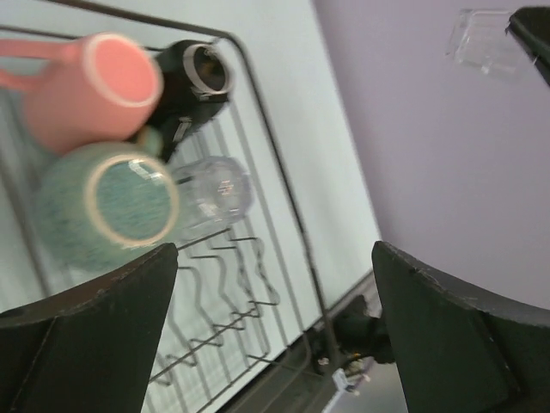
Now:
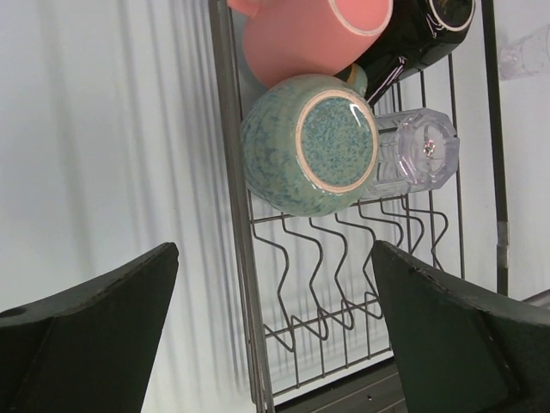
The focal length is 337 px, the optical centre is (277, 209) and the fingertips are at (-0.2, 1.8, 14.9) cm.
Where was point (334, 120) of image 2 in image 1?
[127, 181]
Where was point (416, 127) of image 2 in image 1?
[209, 173]
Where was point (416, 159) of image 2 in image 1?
[218, 199]
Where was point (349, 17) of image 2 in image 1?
[120, 92]
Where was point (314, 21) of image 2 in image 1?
[86, 98]
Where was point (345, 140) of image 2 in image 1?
[142, 197]
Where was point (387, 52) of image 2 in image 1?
[172, 113]
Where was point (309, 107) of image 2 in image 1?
[99, 175]
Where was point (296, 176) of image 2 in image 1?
[98, 240]
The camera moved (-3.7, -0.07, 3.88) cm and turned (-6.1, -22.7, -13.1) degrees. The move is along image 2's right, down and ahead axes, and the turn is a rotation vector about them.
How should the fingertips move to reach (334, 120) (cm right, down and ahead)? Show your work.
Match in image 1: (127, 181)
Lens distortion: small
Corrected for the turn = (127, 181) rotated by (6.1, 22.7, 13.1) degrees = (280, 132)
Shift in x = 280 - 334 = -54 px
Pixels from centre = 280 - 277 = 3 px
Depth = (focal length * move right - pixels from centre * move ahead) / shift = (337 * (-3.7) - 3 * 3.88) / (-54) = (-1246.9 - 11.64) / (-54) = -1258.54 / (-54) = 23.3 cm
Right of the camera = (x - centre x) * depth / focal length = (334 - 277) * 23.3 / 337 = 3.9 cm
Down from the camera = (y - centre y) * depth / focal length = (120 - 209) * 23.3 / 337 = -6.2 cm
From the fingertips = (right, down, depth) - fingertips = (3.9, -6.2, 23.3) - (-0.2, 1.8, 14.9) = (4.1, -8.0, 8.4) cm
Would closing now pinch that exact spot? no
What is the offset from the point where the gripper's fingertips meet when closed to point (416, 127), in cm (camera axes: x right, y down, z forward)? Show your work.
Match in image 1: (209, 173)
Lens distortion: small
Corrected for the turn = (209, 173) rotated by (6.1, 22.7, 13.1) degrees = (358, 136)
Shift in x = 358 - 416 = -58 px
Pixels from centre = 358 - 277 = 81 px
Depth = (focal length * move right - pixels from centre * move ahead) / shift = (337 * (-3.7) - 81 * 3.88) / (-58) = (-1246.9 - 314.28) / (-58) = -1561.18 / (-58) = 26.9 cm
Right of the camera = (x - centre x) * depth / focal length = (416 - 277) * 26.9 / 337 = 11.1 cm
Down from the camera = (y - centre y) * depth / focal length = (127 - 209) * 26.9 / 337 = -6.5 cm
From the fingertips = (right, down, depth) - fingertips = (11.1, -6.5, 26.9) - (-0.2, 1.8, 14.9) = (11.3, -8.3, 12.0) cm
Would closing now pinch that exact spot? no
